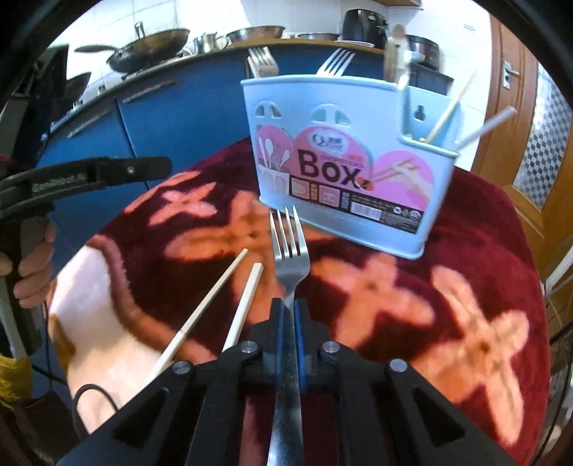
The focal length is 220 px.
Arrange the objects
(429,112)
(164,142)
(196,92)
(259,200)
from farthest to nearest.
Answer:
(164,142), (196,92), (259,200), (429,112)

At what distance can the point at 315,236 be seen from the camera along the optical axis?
20.4 cm

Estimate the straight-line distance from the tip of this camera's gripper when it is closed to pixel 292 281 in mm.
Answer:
18

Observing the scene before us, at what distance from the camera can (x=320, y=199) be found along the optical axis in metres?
0.196

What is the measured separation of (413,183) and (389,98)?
2.52 inches

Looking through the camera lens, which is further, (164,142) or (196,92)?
(164,142)

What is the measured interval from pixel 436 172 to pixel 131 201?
751 mm

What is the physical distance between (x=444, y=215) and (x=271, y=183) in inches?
8.41

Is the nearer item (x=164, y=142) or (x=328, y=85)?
(x=328, y=85)

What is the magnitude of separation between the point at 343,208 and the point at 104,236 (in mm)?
298

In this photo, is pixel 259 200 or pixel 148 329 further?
pixel 259 200

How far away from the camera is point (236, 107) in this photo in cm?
54.4

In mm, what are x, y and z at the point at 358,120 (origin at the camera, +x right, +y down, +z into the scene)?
(49, -88, 126)

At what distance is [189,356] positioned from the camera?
127mm

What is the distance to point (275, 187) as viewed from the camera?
0.219 meters

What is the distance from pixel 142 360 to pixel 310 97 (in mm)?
230

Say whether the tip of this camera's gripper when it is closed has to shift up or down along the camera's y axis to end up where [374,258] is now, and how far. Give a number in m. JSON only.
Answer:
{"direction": "up", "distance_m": 0.028}

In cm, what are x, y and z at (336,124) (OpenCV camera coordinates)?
(3.5, -8.9, 13.7)

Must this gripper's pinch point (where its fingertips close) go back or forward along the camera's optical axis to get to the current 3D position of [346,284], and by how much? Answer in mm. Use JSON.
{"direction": "forward", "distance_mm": 34}

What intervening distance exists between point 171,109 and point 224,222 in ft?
1.626

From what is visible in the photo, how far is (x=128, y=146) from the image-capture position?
1.484 ft

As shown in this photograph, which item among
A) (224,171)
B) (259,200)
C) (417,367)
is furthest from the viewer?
(224,171)

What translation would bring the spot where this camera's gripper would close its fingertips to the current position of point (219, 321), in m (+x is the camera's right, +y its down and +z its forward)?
(-0.049, 0.015, 0.016)

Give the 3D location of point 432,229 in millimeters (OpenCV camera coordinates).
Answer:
(161, -21, 205)

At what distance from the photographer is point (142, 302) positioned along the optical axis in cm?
15.7

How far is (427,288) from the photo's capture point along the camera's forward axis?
15.4 cm

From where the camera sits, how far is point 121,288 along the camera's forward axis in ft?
0.549
